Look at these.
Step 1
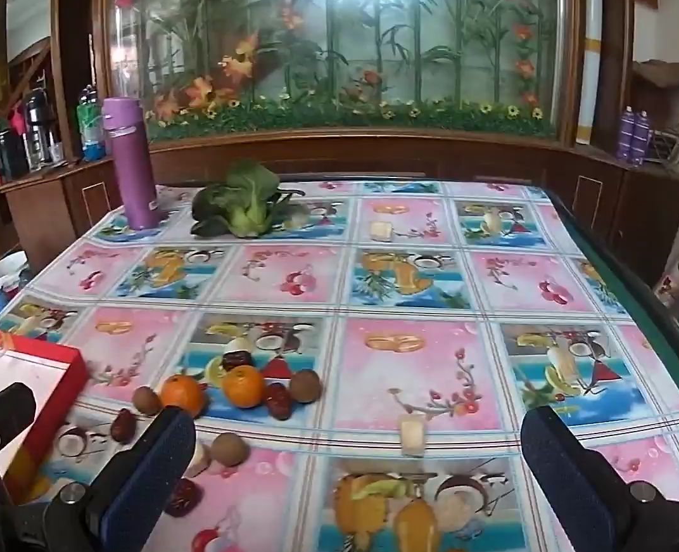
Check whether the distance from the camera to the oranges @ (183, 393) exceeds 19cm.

Yes.

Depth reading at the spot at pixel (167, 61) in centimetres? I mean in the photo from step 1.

Seen from the camera, the spot at pixel (167, 61) lies at a depth of 124.8cm.

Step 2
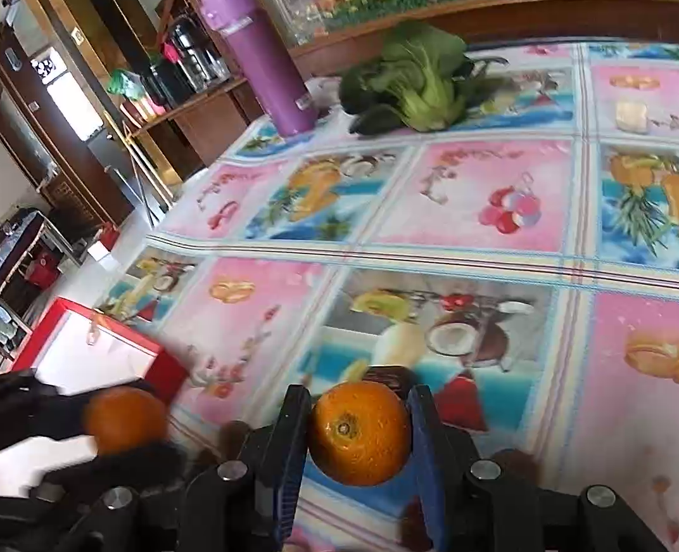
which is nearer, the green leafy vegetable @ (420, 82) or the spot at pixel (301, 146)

Between the spot at pixel (301, 146) and the green leafy vegetable @ (420, 82), the nearer to the camera turns out to be the green leafy vegetable @ (420, 82).

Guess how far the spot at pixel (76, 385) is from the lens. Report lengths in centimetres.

The z-distance from the camera to the spot at pixel (76, 385) is 29.1cm.

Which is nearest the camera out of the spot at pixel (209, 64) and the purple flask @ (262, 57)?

Measured from the camera, the closer of the spot at pixel (209, 64) and the purple flask @ (262, 57) is the purple flask @ (262, 57).

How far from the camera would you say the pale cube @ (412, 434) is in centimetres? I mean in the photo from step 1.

Seen from the camera, the pale cube @ (412, 434) lies at a depth of 22.9cm.

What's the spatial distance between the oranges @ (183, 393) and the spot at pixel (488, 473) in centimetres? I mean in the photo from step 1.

The Euclidean distance from the oranges @ (183, 393) to the spot at pixel (488, 473) measures 21.9cm.

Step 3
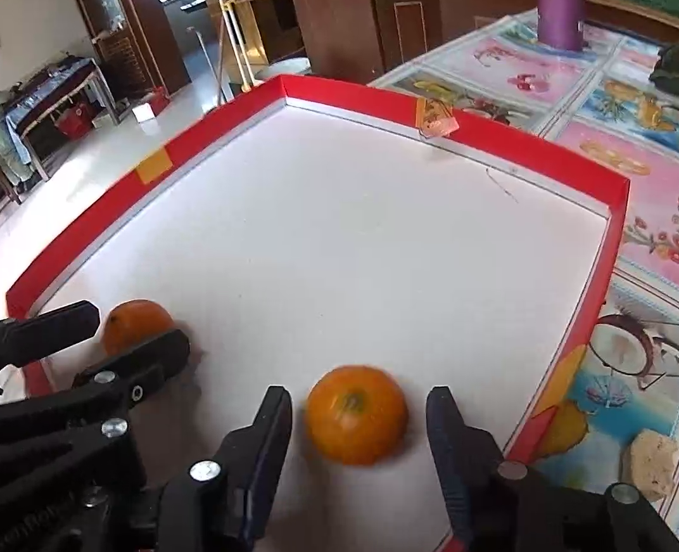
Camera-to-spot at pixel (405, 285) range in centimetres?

In camera coordinates, the spot at pixel (405, 285) has a depth of 16.7cm.

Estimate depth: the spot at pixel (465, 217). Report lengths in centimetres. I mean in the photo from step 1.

Measured from the camera, the spot at pixel (465, 217) is 56.3cm away.

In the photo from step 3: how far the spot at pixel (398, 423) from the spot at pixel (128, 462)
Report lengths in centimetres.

The spot at pixel (398, 423) and the spot at pixel (128, 462) sit about 7.7cm from each other.

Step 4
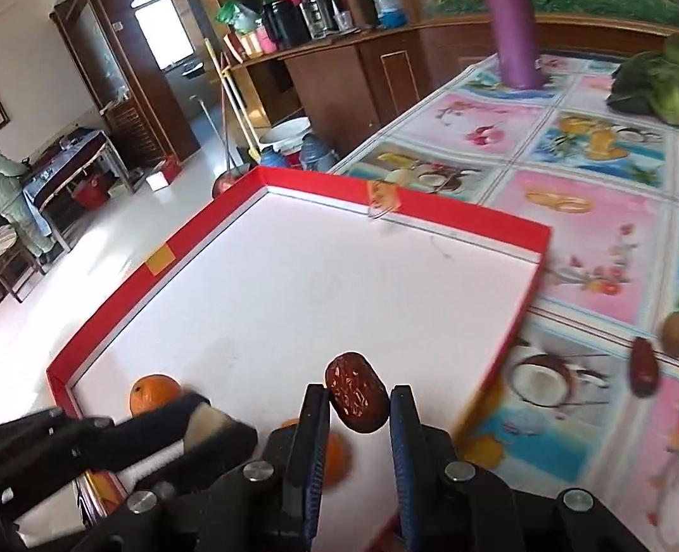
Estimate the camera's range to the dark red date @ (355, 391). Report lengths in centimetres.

The camera is separated from the dark red date @ (355, 391) by 11.9cm.

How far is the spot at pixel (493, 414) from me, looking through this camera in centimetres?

By my estimate, the spot at pixel (493, 414) is 16.3cm from the camera.

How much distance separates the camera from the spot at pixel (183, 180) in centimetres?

The spot at pixel (183, 180) has a depth from the camera of 299.3cm.

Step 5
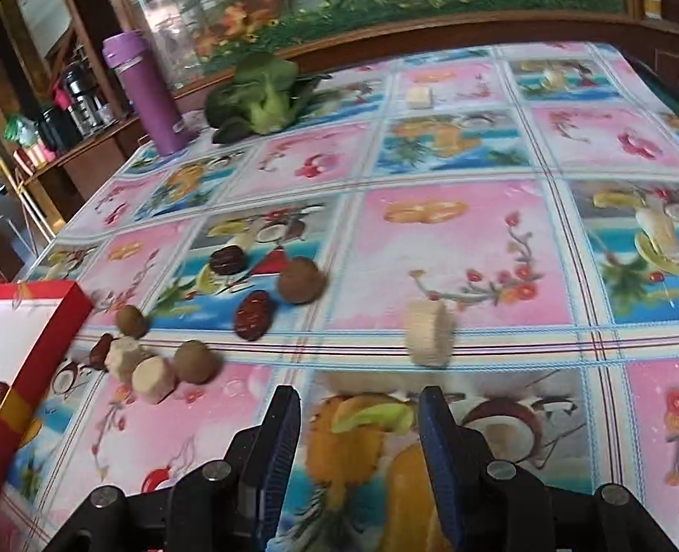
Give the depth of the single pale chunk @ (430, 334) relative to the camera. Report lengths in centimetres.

The z-distance from the camera to the single pale chunk @ (430, 334) is 15.1cm.

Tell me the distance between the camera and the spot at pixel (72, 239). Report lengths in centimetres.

The spot at pixel (72, 239) appears at a camera distance of 43.3cm.

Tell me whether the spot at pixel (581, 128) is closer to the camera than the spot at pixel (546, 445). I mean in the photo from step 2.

No.

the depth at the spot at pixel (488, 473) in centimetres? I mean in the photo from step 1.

The camera is separated from the spot at pixel (488, 473) by 22.0cm.

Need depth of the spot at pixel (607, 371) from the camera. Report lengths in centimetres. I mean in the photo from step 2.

In camera coordinates, the spot at pixel (607, 371) has a depth of 13.5cm.

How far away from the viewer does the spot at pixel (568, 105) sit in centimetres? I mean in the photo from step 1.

The estimated depth of the spot at pixel (568, 105) from the camera is 119.8cm.

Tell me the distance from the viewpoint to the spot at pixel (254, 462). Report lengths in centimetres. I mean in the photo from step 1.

The camera sees the spot at pixel (254, 462) at a depth of 23.6cm.

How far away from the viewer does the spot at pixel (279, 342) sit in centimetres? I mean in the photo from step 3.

The spot at pixel (279, 342) has a depth from the camera of 15.7cm.

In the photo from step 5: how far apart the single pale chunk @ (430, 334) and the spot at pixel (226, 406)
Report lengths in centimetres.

The straight-line distance between the single pale chunk @ (430, 334) and the spot at pixel (226, 406) is 10.6cm.

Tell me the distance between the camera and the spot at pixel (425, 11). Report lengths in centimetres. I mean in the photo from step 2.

The depth of the spot at pixel (425, 11) is 95.8cm.

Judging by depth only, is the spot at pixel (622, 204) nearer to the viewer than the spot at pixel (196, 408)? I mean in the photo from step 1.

No.

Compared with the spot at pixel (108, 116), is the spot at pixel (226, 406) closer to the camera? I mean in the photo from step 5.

Yes.

